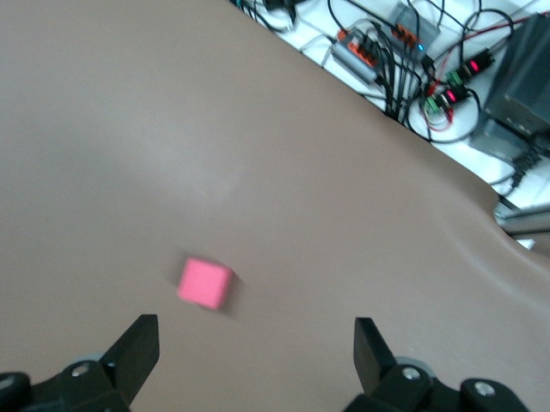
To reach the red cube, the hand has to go left.
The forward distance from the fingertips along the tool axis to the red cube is 34 centimeters.
